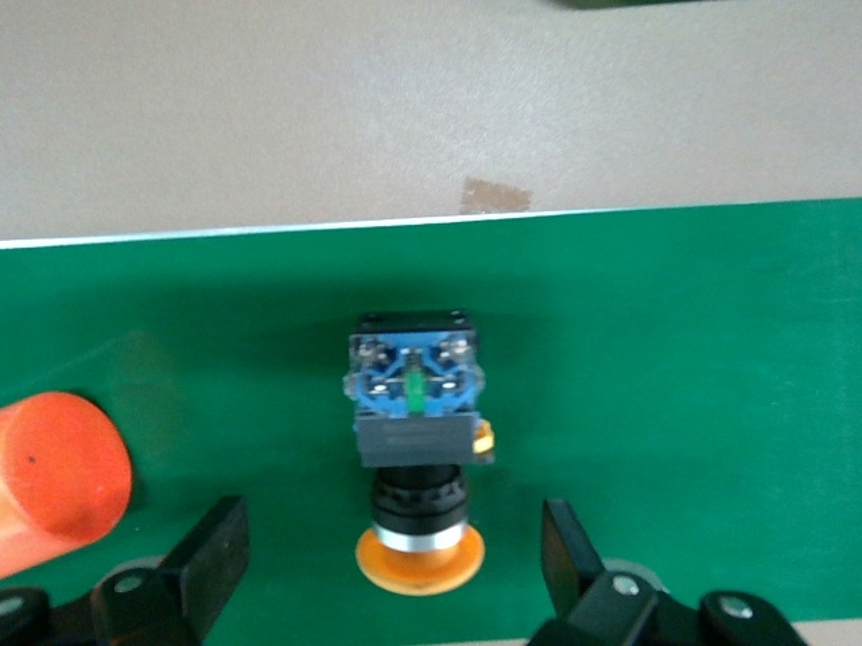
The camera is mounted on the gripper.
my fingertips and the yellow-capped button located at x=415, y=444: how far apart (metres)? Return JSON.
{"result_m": 0.034}
